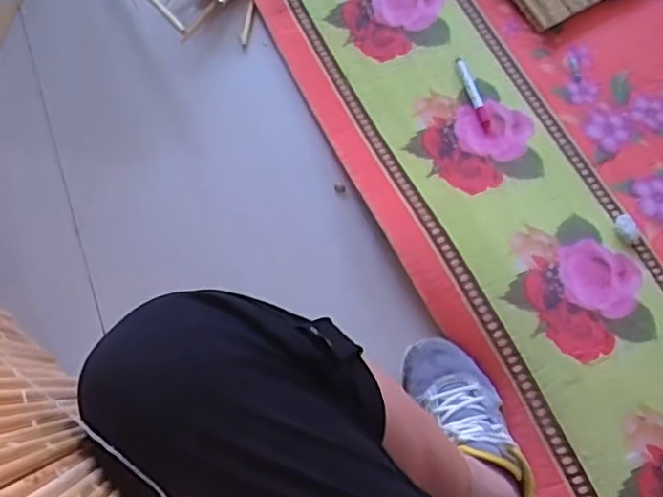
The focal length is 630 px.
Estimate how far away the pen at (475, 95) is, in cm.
84.9
